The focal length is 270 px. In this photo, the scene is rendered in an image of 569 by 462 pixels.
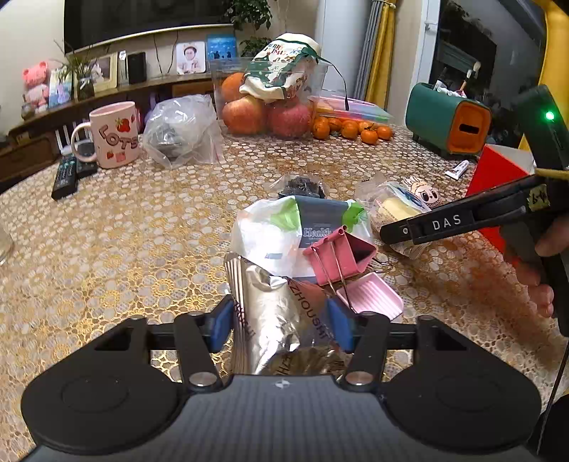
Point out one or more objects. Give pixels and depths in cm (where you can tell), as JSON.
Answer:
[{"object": "white tissue pack", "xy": [285, 227], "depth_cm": 19.9}, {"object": "green-orange container", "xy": [448, 119], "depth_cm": 43.3}, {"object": "pink lid", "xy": [370, 297], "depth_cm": 20.0}, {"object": "pink mug", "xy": [114, 133], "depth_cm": 33.0}, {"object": "silver foil packet", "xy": [274, 309], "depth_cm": 11.8}, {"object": "clear bag", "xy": [181, 130]}]

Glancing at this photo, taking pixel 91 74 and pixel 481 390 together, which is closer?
pixel 481 390

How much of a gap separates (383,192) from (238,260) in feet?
0.552

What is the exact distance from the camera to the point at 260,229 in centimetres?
20.4

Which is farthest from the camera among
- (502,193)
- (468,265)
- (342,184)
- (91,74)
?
(91,74)

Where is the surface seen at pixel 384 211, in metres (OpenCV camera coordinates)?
(0.097, -0.024, 0.239)

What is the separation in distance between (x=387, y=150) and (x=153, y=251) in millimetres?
456

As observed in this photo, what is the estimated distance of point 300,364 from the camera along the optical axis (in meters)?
0.113

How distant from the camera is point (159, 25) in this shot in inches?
45.43

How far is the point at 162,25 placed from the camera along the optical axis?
1163 millimetres

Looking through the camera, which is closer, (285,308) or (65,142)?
(285,308)

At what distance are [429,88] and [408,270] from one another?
47.6 cm

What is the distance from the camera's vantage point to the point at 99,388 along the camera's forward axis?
46 mm

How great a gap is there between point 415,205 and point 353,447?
237 mm

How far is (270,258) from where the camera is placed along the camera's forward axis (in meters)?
0.196

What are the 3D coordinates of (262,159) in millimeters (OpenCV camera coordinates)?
(-29, -119, 396)

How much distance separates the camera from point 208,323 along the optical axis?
0.336ft

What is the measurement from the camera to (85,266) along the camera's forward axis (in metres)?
0.207
